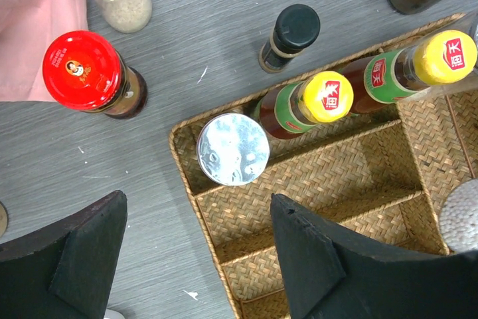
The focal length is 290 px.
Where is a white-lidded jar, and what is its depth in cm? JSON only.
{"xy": [127, 13], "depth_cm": 33.9}
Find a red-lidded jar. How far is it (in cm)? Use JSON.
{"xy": [91, 82], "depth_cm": 23.7}
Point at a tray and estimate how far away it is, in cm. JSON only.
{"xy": [373, 169], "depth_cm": 37.4}
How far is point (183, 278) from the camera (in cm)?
39.0
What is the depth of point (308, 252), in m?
0.095
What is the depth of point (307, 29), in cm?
26.2
